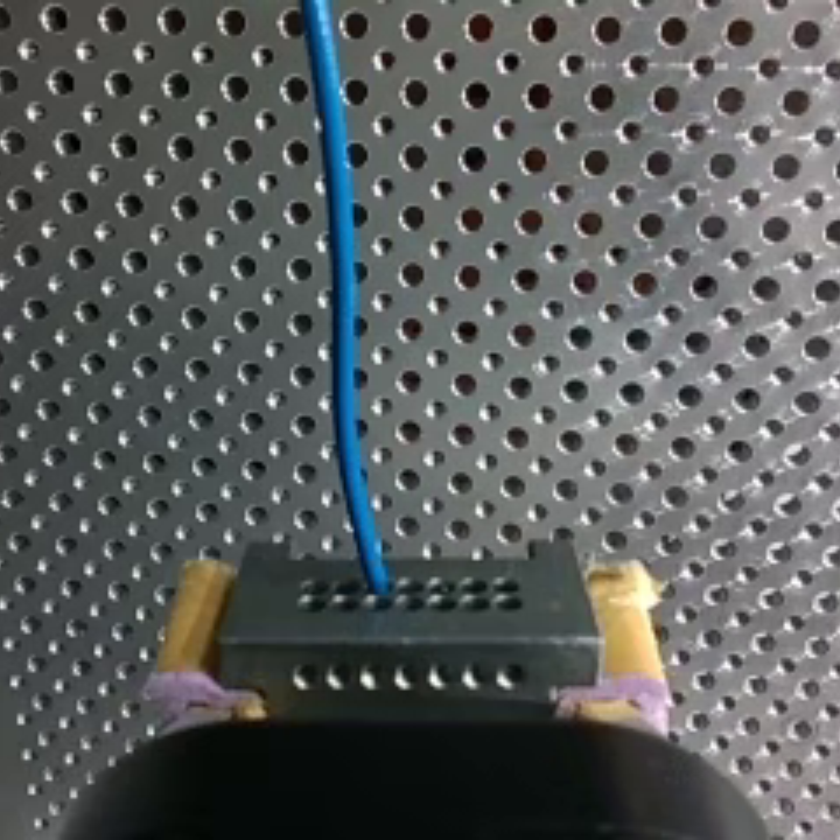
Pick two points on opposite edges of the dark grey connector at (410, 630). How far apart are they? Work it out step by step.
True size ~ 4.1 cm
Edges: (218, 630), (596, 630)
Size in pixels = 596 - 218 = 378 px
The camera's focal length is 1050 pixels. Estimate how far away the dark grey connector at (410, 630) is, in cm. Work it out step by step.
Distance = focal length * true size / size in pixels = 1050 * 4.1 / 378 = 11.4 cm
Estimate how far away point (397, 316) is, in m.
0.377
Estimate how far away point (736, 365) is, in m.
0.370
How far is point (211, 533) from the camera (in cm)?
42.2
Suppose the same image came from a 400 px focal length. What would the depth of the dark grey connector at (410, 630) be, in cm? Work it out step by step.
Distance = focal length * true size / size in pixels = 400 * 4.1 / 378 = 4.3 cm
